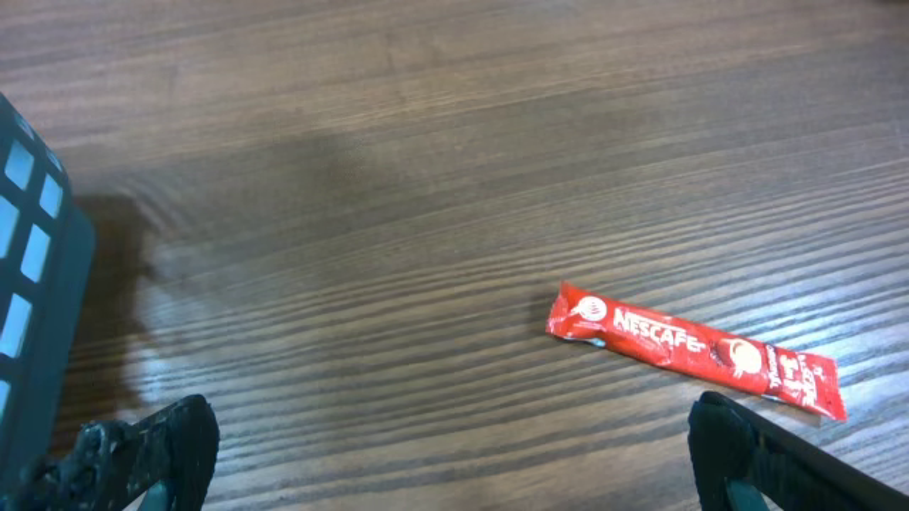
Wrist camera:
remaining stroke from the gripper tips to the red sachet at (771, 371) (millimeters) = 118
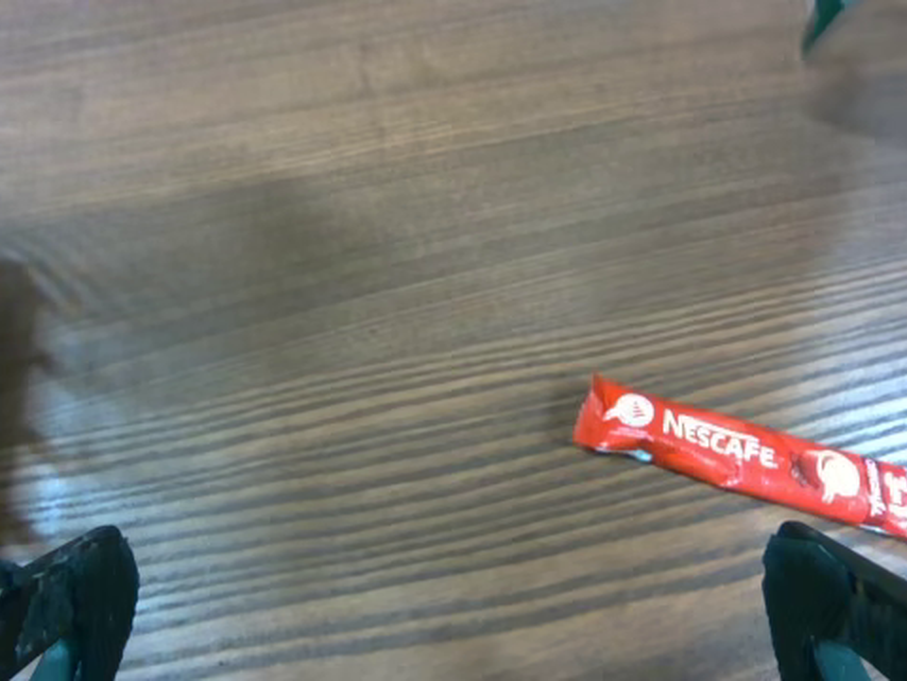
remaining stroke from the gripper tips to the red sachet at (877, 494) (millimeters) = 118
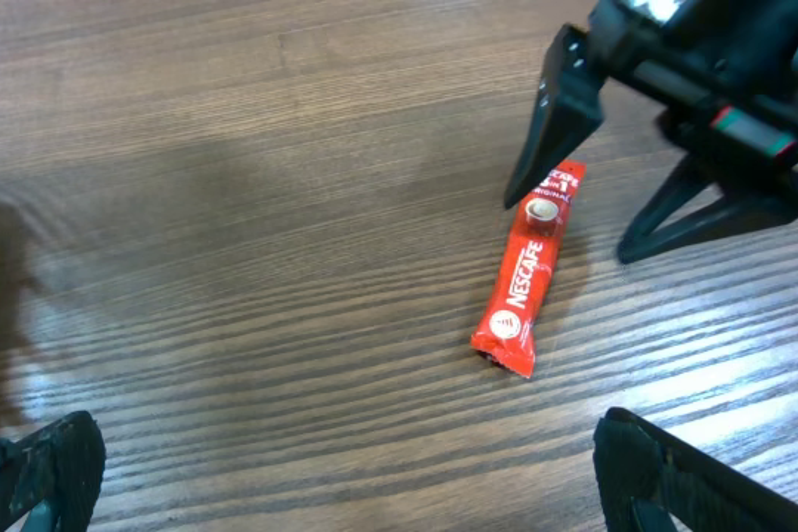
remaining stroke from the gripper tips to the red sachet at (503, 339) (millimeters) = 131
